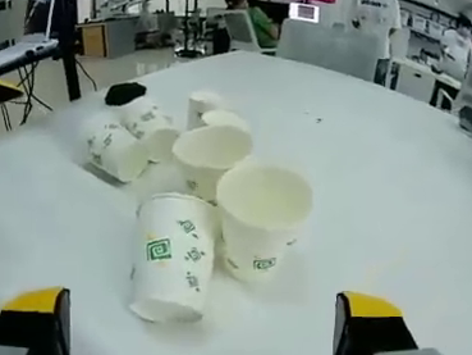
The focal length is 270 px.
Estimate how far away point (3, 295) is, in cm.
18.1
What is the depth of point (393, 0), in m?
1.492
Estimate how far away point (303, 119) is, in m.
0.512
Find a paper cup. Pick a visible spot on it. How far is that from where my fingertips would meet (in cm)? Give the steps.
Where the fingertips would meet: pixel (223, 273), depth ≈ 12.8 cm
Paper cup: pixel (175, 222), depth ≈ 19.1 cm
Ahead = object depth - fingertip depth = 19.1 - 12.8 = 6.3 cm
Right of the fingertips ≈ -3.0 cm
Down from the fingertips ≈ -1.3 cm
Distance = √(ahead² + right² + down²) = √(6.3² + (-3.0)² + (-1.3)²) = 7.1 cm
